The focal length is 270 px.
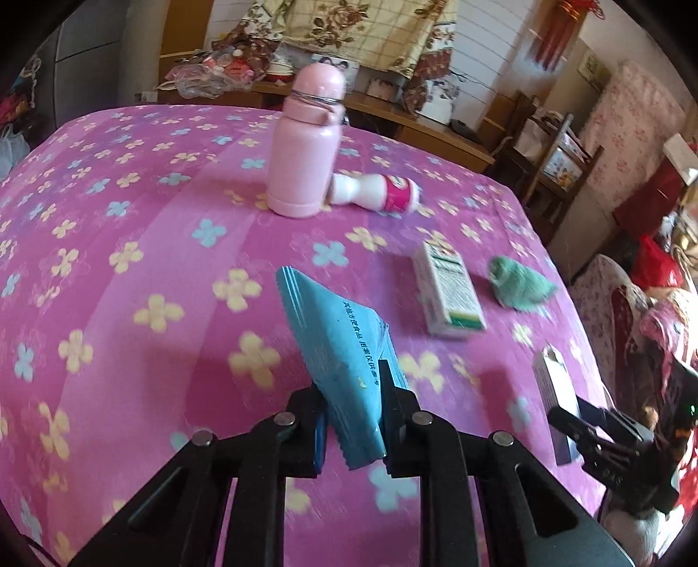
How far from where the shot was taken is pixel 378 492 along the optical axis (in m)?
0.146

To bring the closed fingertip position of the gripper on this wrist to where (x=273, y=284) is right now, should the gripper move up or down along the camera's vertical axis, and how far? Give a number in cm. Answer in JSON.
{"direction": "up", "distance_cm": 4.8}

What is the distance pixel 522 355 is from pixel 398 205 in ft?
0.781

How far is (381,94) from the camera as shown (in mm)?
1180

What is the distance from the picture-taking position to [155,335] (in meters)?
0.165

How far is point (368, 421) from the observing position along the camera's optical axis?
7.8 cm

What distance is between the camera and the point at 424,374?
213 millimetres

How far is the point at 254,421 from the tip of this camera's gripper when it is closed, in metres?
0.080

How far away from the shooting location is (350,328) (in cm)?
10.1

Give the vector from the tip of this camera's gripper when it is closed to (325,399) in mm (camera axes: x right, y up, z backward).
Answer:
(-8, 0, 43)

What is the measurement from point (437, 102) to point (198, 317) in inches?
64.76

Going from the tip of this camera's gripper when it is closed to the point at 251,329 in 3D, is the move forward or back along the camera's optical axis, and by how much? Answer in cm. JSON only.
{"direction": "forward", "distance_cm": 6.4}

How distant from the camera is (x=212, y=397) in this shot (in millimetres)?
155

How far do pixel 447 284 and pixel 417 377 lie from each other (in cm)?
9.5

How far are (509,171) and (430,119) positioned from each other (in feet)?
1.821

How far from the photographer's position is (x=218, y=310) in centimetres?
19.5

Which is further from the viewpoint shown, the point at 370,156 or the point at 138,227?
the point at 370,156

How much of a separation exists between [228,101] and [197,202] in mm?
1120

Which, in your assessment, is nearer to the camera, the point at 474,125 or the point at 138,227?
the point at 138,227

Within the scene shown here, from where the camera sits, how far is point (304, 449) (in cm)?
6.5

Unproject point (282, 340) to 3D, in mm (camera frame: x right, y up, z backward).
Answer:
(-50, -31, -197)

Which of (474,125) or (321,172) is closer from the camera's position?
(321,172)

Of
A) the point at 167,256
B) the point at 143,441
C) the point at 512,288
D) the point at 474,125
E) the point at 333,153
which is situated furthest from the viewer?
the point at 474,125

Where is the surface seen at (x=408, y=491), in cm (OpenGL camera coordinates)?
(4.2, -13.5, -15.0)

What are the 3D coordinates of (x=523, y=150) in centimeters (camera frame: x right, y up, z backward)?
(100.3, 85.5, -111.5)

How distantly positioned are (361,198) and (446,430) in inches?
11.48

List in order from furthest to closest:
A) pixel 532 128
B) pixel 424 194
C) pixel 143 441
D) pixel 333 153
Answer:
pixel 532 128
pixel 424 194
pixel 333 153
pixel 143 441
